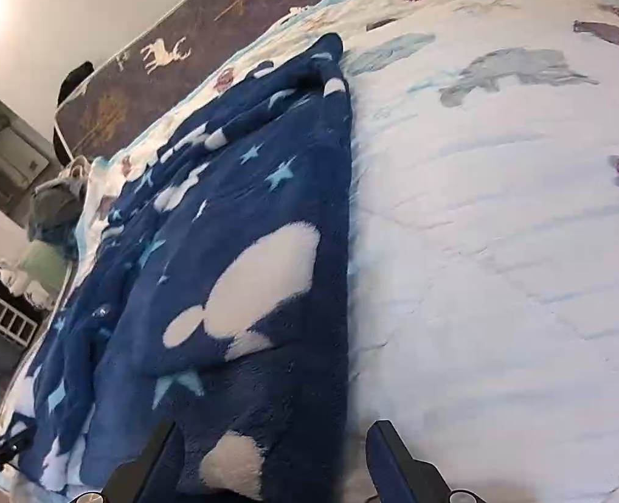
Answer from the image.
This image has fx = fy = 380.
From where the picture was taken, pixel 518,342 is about 0.10 meters away.
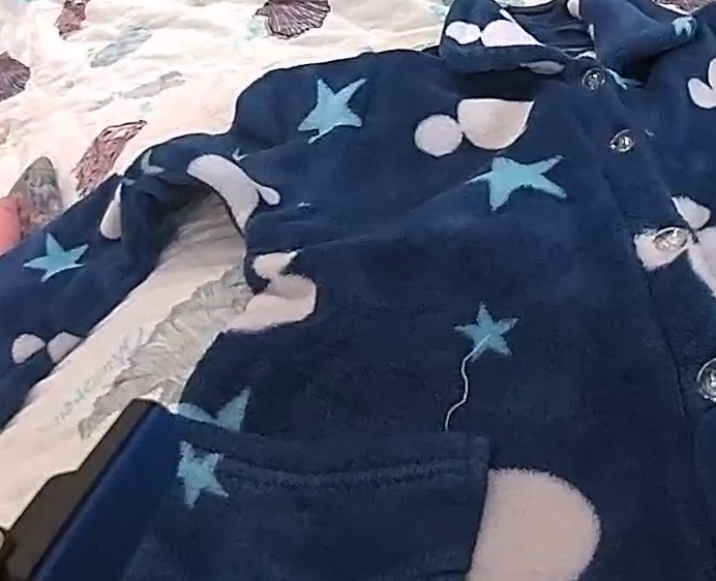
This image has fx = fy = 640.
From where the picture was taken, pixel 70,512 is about 0.08 meters away.
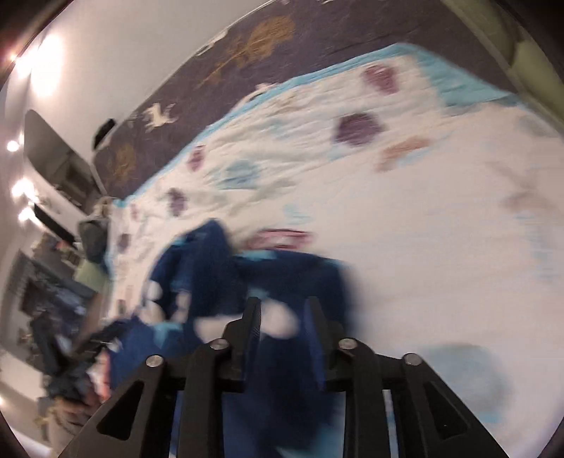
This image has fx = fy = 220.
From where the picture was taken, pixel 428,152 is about 0.19 meters away.
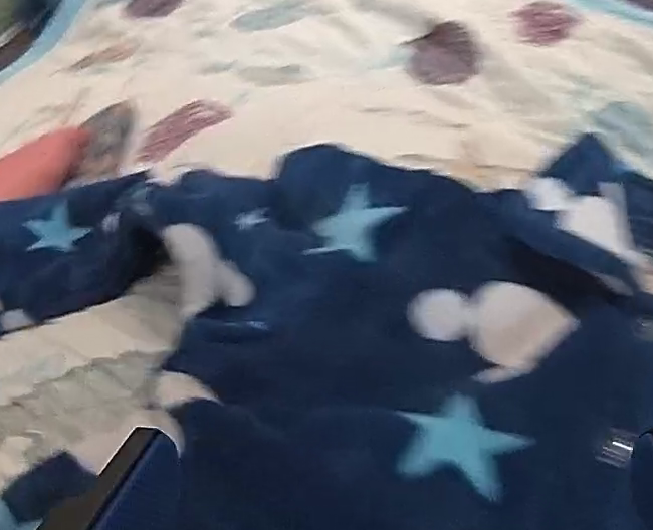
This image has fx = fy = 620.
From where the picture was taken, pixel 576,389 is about 0.24 meters away.
